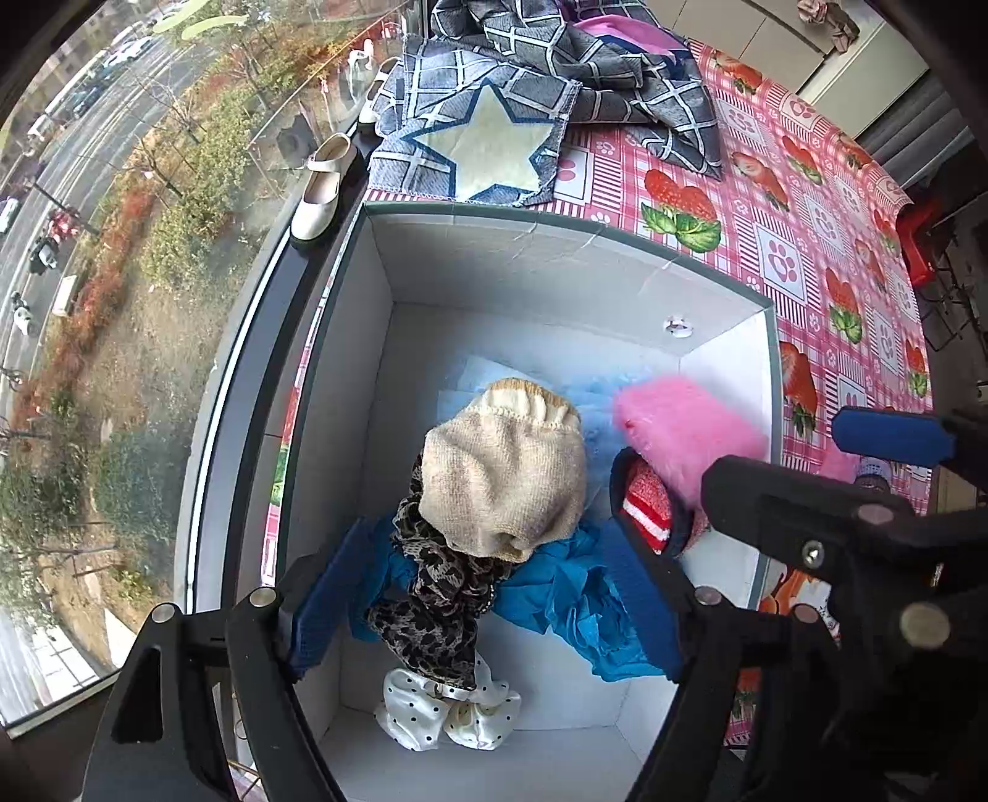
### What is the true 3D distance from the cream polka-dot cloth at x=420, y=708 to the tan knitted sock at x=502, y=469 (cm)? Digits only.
13.6

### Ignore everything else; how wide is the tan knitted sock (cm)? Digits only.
5.8

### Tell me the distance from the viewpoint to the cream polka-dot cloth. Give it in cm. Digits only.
15.0

